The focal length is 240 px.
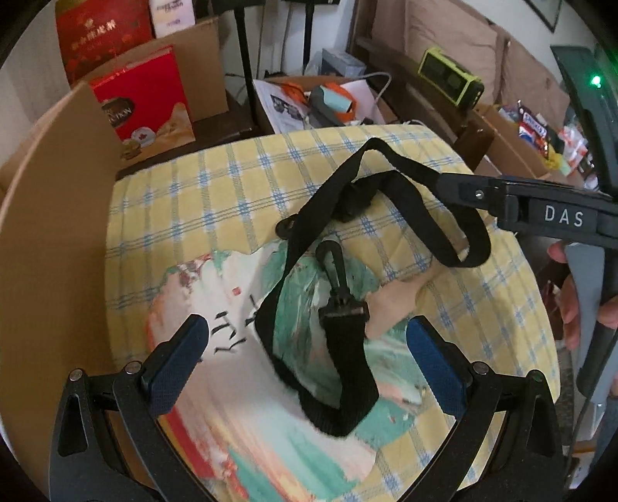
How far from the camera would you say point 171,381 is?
6.5 centimetres

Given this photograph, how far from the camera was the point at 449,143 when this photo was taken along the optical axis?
39.6 centimetres

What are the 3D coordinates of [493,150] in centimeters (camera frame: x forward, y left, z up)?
(52.1, -57.9, 30.3)

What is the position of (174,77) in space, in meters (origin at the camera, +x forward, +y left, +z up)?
(0.313, 0.255, 0.329)

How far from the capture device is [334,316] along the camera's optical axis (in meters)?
0.139

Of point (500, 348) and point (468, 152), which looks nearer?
point (500, 348)

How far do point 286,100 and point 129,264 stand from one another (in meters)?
0.540

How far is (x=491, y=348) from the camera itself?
139mm

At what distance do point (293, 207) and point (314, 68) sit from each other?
27.14 inches

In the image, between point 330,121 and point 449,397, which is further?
point 330,121

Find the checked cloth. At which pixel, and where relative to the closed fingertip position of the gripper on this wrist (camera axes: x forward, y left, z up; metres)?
[232,185], offset (0.061, 0.064, 0.088)

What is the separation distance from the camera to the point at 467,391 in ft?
0.174

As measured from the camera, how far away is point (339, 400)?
0.370 ft

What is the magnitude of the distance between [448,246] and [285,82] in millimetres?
592

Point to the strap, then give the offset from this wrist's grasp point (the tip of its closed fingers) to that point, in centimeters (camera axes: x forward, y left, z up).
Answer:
(351, 367), offset (-0.7, -2.6, -3.3)

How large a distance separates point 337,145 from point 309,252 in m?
0.125

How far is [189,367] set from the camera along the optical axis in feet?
0.262

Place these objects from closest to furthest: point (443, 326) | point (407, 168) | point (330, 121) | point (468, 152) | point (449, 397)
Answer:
point (449, 397) → point (443, 326) → point (407, 168) → point (468, 152) → point (330, 121)

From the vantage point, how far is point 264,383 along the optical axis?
0.410 feet
